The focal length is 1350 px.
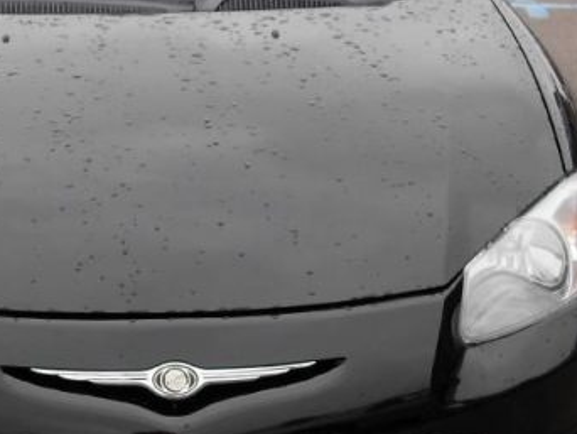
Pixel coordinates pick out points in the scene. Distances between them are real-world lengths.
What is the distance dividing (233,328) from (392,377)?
28 centimetres

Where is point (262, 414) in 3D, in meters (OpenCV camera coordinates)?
(-0.04, 0.33, 2.26)

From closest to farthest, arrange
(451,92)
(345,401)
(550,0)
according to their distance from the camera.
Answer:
(345,401) → (451,92) → (550,0)

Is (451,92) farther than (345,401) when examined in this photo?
Yes

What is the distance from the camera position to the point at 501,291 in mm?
2505

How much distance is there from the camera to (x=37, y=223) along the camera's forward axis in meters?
2.43

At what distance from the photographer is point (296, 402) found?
2273mm

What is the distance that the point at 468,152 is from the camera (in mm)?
2727

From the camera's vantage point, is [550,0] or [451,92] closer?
[451,92]

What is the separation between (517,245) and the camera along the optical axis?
2568 mm

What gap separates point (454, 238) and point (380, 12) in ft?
3.03

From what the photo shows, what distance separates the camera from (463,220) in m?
2.56

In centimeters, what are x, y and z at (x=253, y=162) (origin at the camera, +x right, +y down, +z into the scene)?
(-7, -10, 263)

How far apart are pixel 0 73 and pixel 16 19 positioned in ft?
0.94

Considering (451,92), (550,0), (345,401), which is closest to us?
(345,401)

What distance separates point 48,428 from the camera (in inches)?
87.1

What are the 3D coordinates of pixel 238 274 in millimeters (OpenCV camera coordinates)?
(-87, 100, 2366)

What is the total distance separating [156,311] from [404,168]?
24.8 inches

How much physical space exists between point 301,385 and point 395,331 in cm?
20

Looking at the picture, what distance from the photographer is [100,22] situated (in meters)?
3.10

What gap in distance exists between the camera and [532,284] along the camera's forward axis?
8.37 ft

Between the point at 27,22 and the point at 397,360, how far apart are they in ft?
4.21
